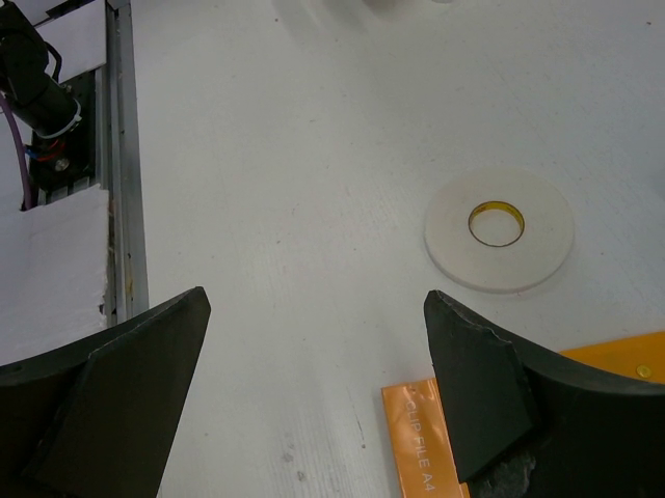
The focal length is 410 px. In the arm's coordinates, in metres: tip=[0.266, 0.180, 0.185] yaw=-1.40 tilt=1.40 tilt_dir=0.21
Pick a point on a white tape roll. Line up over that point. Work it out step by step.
White tape roll: pixel (472, 244)
Where the gripper would land: (374, 389)
Error right in the image ~ 0.083 m
Error up in the image ~ 0.103 m
Image right, in the arm's axes = (cos(yaw), sin(yaw)) = (cos(-1.40), sin(-1.40)) = (0.170, -0.985)
Image up, in the arm's axes = (-sin(yaw), cos(yaw)) = (0.985, 0.170)
Move = error right * image right + error up * image up = 0.083 * (0.170, -0.985) + 0.103 * (0.985, 0.170) = (0.116, -0.064) m
Target = tip + move = (0.266, 0.180) + (0.116, -0.064) = (0.382, 0.116) m
Length of the move = sqrt(0.116**2 + (-0.064)**2) = 0.132 m
Lined up already (within 0.02 m)? 0.132 >= 0.02, so no
